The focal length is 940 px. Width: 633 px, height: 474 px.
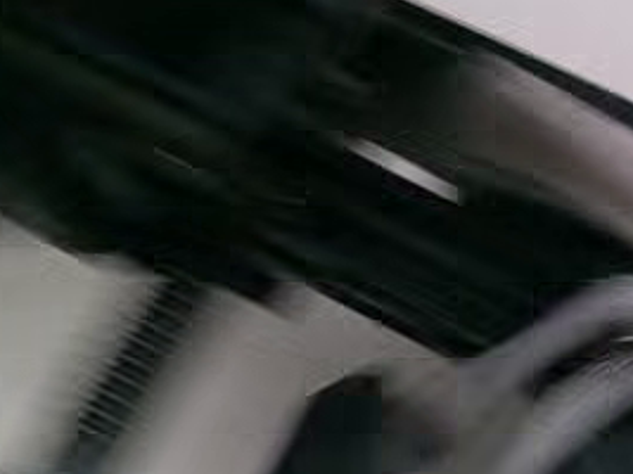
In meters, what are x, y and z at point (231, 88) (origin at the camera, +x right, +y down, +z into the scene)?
(-0.008, -0.014, 0.093)

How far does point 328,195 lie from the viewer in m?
0.105

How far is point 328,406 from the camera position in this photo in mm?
85

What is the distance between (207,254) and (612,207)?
1.72 inches

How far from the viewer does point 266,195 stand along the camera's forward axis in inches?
4.11

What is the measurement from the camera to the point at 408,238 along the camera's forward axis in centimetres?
10.2

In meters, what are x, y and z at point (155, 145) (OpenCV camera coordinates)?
(-0.016, -0.009, 0.098)

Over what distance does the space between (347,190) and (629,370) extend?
1.51 inches

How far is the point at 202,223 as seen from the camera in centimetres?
10.4

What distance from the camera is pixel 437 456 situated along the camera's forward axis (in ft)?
0.265

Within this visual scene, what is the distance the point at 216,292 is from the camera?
107 mm

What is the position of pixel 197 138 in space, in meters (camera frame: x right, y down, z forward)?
(-0.012, -0.010, 0.096)

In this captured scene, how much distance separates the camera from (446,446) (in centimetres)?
8.1

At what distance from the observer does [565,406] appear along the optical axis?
0.077 meters
